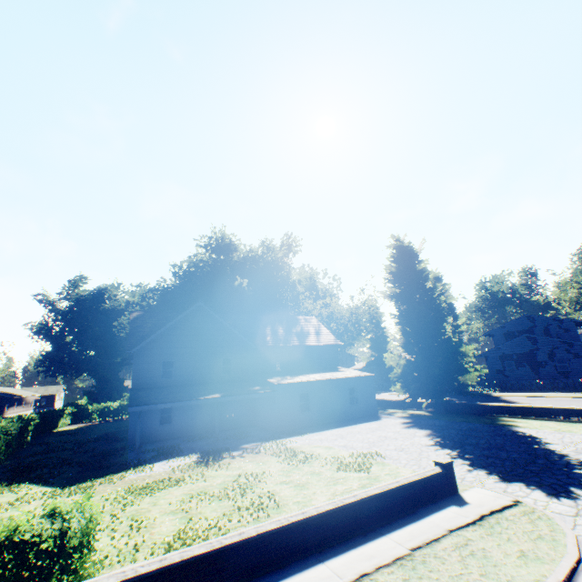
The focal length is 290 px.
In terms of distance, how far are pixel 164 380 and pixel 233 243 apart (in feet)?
83.1

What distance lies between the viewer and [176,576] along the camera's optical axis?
17.9 ft

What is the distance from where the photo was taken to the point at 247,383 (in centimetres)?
2523

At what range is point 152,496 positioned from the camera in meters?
11.0

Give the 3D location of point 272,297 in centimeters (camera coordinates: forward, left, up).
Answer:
(4194, 269, -98)

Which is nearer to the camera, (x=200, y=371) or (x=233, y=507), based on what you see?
(x=233, y=507)

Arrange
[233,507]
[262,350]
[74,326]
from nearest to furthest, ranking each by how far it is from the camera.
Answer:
[233,507] → [262,350] → [74,326]

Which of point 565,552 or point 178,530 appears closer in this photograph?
point 565,552

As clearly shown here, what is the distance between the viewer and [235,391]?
2222 centimetres

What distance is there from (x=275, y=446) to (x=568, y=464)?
13.2m

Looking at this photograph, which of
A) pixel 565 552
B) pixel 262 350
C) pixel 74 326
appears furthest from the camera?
pixel 74 326

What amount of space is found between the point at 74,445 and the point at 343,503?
25889mm

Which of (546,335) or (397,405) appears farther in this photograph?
(546,335)

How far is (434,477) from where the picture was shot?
880 centimetres

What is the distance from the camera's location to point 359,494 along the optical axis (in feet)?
25.1

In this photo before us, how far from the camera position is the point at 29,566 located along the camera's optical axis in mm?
5227

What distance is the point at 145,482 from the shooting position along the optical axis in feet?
41.7

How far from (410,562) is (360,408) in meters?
21.0

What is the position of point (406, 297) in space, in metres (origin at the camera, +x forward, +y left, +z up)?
(26.42, -10.53, -0.62)

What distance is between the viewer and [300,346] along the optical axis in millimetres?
30219

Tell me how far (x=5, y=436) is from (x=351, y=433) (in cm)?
2186

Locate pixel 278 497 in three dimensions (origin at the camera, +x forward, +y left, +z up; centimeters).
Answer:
(991, 42, -704)

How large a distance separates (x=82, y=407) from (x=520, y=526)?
51.8 metres
